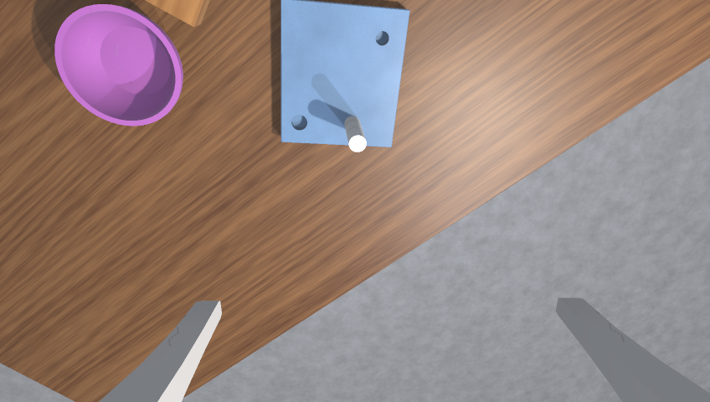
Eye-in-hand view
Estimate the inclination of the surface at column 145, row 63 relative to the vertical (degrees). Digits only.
90
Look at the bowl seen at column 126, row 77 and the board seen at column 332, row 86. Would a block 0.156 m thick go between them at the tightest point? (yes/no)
no
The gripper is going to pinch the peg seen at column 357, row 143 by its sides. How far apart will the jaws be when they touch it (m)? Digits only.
0.014
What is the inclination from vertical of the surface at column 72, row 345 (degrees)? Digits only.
90
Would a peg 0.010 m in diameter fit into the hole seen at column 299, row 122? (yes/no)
yes
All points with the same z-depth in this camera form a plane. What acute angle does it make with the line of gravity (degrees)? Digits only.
61
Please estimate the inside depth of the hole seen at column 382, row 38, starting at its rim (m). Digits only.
0.009
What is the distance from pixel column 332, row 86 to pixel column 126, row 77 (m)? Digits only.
0.169
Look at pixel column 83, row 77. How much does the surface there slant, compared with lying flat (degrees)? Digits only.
69
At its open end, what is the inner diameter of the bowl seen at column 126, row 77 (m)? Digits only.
0.078
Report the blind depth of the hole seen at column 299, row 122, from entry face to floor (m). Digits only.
0.008
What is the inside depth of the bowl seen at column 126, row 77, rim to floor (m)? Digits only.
0.031
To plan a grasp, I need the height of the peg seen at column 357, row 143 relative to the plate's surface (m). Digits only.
0.051
